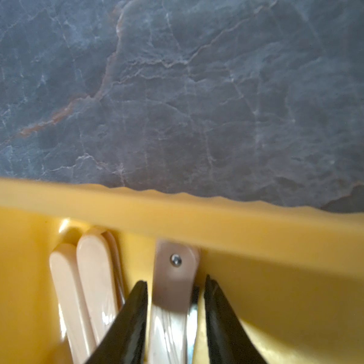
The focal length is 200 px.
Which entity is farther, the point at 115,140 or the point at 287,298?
the point at 115,140

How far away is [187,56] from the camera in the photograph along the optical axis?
92 millimetres

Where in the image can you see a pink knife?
[171, 302]

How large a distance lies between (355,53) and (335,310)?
8.8 centimetres

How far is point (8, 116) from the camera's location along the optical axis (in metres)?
0.137

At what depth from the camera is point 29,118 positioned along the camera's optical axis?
0.130 metres

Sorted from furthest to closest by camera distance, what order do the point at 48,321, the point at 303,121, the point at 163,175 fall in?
the point at 48,321, the point at 163,175, the point at 303,121

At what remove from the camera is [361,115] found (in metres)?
0.075

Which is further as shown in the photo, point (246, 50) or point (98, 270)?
point (98, 270)

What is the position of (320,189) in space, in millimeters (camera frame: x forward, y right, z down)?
(81, 53, 3)

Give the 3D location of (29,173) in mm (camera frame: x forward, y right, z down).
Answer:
(135, -105, -6)

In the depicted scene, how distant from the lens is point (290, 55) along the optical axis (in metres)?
0.080

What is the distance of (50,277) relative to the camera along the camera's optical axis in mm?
127

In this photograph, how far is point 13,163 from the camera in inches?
5.52

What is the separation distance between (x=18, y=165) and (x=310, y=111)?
175 mm

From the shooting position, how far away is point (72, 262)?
0.115 metres

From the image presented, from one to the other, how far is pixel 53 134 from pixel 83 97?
0.105ft
